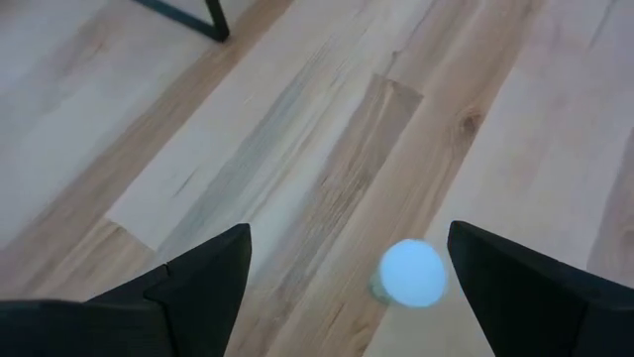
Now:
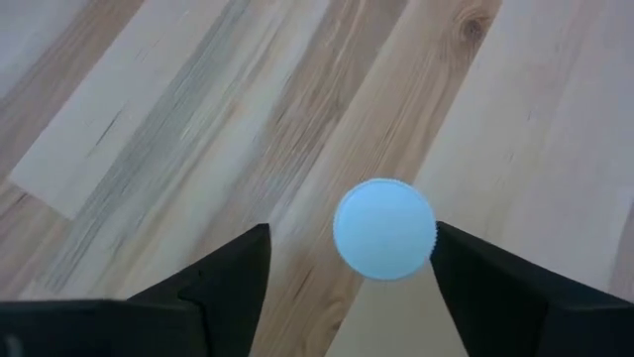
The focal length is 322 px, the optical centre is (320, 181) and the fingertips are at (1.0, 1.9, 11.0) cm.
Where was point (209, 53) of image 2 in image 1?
[268, 128]
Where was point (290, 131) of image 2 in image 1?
[330, 194]
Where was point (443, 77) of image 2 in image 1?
[447, 159]
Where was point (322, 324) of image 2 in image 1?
[352, 347]
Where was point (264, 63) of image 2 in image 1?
[312, 139]
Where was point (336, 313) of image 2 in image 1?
[363, 338]
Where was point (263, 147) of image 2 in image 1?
[308, 205]
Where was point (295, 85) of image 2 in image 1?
[335, 159]
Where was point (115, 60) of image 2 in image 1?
[193, 129]
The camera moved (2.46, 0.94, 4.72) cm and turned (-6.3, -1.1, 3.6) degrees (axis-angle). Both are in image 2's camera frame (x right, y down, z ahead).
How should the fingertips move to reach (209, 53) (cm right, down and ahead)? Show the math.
In image 1: (268, 128)
Lens distortion: small
With the camera's turn undone = (268, 128) rotated by (6.3, 1.1, -3.6) degrees = (269, 94)
Shift in x = 269 - 209 = 60 px
Pixels from centre = 269 - 320 = -51 px
Depth = (focal length * move right - pixels from centre * move ahead) / shift = (322 * 2.46 - (-51) * 4.72) / 60 = (792.12 - (-240.72)) / 60 = 1032.84 / 60 = 17.2 cm
Right of the camera = (x - centre x) * depth / focal length = (209 - 320) * 17.2 / 322 = -5.9 cm
Down from the camera = (y - centre y) * depth / focal length = (53 - 181) * 17.2 / 322 = -6.8 cm
From the fingertips = (right, down, depth) - fingertips = (-5.9, -6.8, 17.2) - (1.0, 1.9, 11.0) = (-6.9, -8.7, 6.2) cm
Between the fingers? no
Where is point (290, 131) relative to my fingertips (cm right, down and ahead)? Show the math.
In image 1: (330, 194)
Lens distortion: small
With the camera's turn undone = (330, 194) rotated by (6.3, 1.1, -3.6) degrees = (336, 158)
Shift in x = 336 - 290 = 46 px
Pixels from centre = 336 - 320 = 16 px
Depth = (focal length * move right - pixels from centre * move ahead) / shift = (322 * 2.46 - 16 * 4.72) / 46 = (792.12 - 75.52) / 46 = 716.6 / 46 = 15.6 cm
Right of the camera = (x - centre x) * depth / focal length = (290 - 320) * 15.6 / 322 = -1.5 cm
Down from the camera = (y - centre y) * depth / focal length = (131 - 181) * 15.6 / 322 = -2.4 cm
From the fingertips = (right, down, depth) - fingertips = (-1.5, -2.4, 15.6) - (1.0, 1.9, 11.0) = (-2.5, -4.3, 4.6) cm
Between the fingers? no
